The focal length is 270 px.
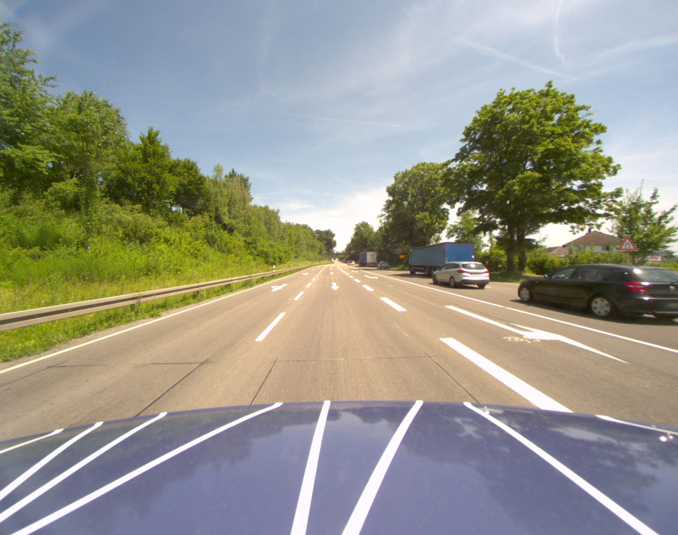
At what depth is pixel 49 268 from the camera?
1059cm

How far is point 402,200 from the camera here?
149 ft

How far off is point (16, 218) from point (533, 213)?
35676 millimetres

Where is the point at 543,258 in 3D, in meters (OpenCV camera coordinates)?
(24.82, -1.07, 34.35)

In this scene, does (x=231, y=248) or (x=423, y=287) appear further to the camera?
(x=231, y=248)

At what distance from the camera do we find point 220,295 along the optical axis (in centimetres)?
1396

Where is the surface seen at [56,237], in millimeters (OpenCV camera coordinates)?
(-15936, -1702, 14656)

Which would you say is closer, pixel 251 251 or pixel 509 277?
pixel 509 277

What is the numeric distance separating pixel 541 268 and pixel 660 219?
16856 millimetres

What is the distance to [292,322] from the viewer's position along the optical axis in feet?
25.0

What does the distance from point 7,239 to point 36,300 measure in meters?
8.09

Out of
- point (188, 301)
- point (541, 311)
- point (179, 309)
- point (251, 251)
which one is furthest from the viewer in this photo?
point (251, 251)

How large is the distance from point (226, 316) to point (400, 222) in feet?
137

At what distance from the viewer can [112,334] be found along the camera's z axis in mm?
6711

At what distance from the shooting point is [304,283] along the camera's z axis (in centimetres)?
2085

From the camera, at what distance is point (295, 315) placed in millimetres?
8755

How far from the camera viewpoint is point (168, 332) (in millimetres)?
6778

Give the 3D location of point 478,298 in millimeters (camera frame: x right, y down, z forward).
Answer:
(5789, 1294, 11675)

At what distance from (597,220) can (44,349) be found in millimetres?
33813

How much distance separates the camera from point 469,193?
25265mm

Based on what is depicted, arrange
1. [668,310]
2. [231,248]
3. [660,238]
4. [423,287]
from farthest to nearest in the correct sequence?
[231,248], [660,238], [423,287], [668,310]

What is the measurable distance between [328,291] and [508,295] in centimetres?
868

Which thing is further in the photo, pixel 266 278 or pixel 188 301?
pixel 266 278
